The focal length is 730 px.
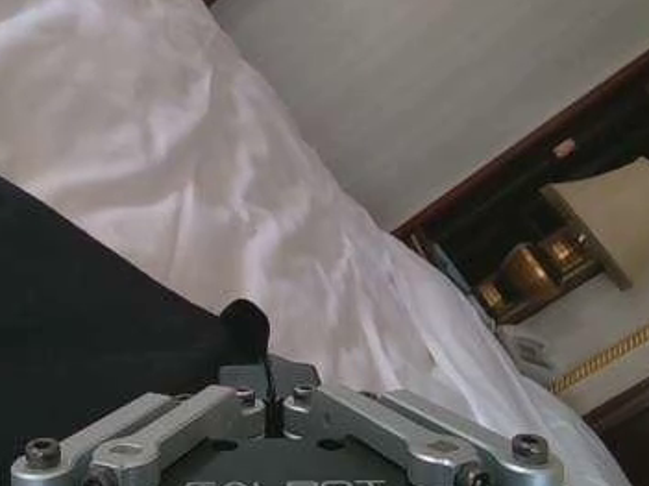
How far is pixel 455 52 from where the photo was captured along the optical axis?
11.447 ft

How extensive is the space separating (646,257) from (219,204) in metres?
2.061

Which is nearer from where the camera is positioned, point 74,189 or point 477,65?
point 74,189

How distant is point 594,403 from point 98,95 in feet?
6.881

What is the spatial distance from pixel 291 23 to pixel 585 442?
2.236m

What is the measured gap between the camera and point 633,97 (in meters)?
3.519

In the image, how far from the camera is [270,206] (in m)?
0.901

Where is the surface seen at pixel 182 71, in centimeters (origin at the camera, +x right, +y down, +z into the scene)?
(-18.3, -22.1, 91.2)

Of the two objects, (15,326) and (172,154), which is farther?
(172,154)

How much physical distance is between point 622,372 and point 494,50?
1728 millimetres

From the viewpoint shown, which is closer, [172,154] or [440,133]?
[172,154]

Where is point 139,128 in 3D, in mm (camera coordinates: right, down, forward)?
(-167, -104, 640)

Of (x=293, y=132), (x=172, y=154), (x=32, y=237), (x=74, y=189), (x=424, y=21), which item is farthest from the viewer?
(x=424, y=21)

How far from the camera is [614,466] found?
6.207 ft

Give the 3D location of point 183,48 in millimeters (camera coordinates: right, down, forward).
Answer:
(-197, -273, 996)

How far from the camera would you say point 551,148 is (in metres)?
3.596

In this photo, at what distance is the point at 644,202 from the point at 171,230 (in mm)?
2174

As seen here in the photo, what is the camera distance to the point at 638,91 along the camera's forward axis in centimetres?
351.1

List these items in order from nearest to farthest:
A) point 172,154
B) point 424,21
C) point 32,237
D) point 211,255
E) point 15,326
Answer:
point 15,326
point 32,237
point 211,255
point 172,154
point 424,21

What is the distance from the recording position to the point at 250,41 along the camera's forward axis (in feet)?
10.939

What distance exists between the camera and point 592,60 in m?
3.594

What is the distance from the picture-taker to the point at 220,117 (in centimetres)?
96.2

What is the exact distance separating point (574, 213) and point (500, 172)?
1.207 metres
